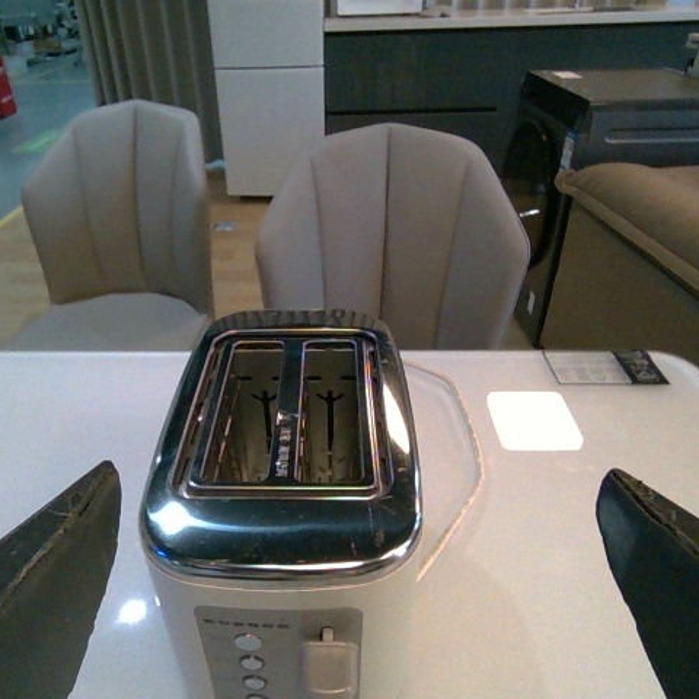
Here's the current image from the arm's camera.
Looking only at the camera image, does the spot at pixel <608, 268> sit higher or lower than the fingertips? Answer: Higher
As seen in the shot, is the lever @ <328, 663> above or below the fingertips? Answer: Below
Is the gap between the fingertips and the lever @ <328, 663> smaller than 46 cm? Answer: Yes
